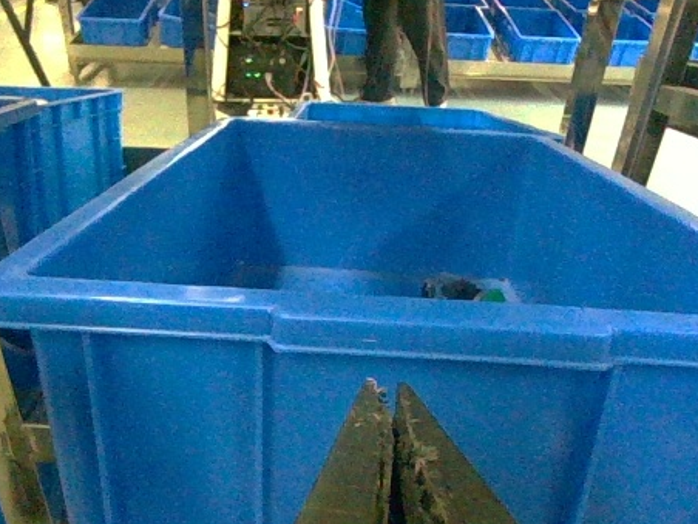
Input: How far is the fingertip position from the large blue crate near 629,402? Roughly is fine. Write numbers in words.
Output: Seven inches
